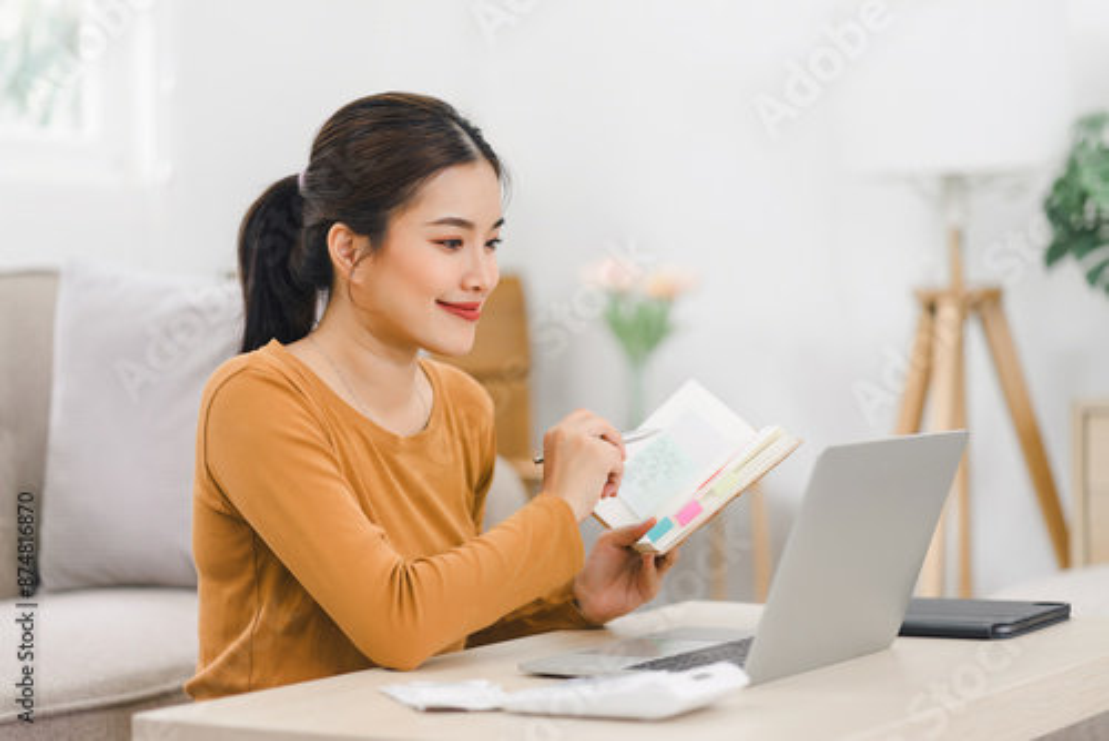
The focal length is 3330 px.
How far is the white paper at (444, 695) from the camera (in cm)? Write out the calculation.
Edges: (386, 695), (507, 695)
Physical span ≈ 11.6 cm
Span in the image = 507 - 386 = 121 px
Depth = focal length × physical span / span in the image = 3330 × 11.6 / 121 = 319.2 cm
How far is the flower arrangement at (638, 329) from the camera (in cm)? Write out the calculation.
Edges: (683, 273), (630, 423)
Physical span ≈ 27.0 cm
Span in the image = √((683 - 630)² + (423 - 273)²) = 159 px
Depth = focal length × physical span / span in the image = 3330 × 27.0 / 159 = 565.5 cm
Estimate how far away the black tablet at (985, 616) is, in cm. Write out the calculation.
Edges: (904, 616), (1065, 620)
Physical span ≈ 18.2 cm
Span in the image = √((1065 - 904)² + (620 - 616)²) = 161 px
Depth = focal length × physical span / span in the image = 3330 × 18.2 / 161 = 376.4 cm
